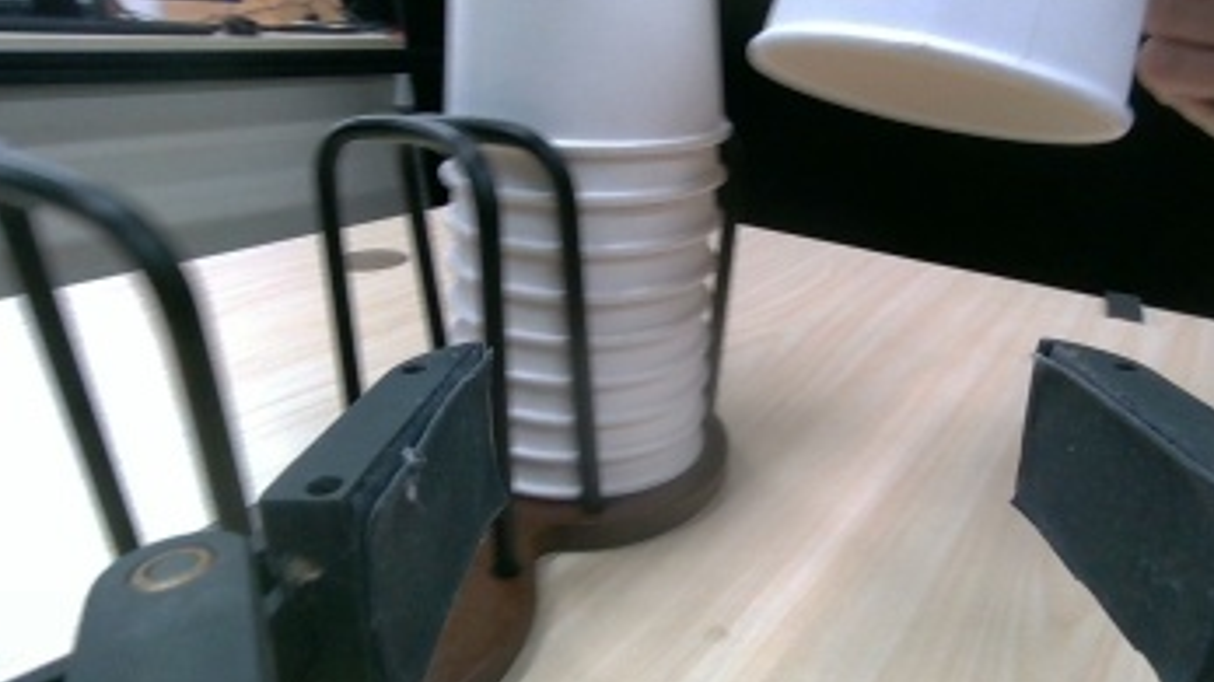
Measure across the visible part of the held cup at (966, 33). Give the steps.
Real size ~ 7.9 cm
Edge pixels: (760, 33), (1138, 33)
Size in pixels = 1138 - 760 = 378 px
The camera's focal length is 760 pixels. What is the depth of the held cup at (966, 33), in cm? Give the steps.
Distance from the camera = focal length * real size / size in pixels = 760 * 7.9 / 378 = 15.9 cm
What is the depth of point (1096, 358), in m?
0.09
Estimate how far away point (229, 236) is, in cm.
145.2
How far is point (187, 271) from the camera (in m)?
0.12
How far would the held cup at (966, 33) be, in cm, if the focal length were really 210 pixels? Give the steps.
Distance from the camera = focal length * real size / size in pixels = 210 * 7.9 / 378 = 4.4 cm
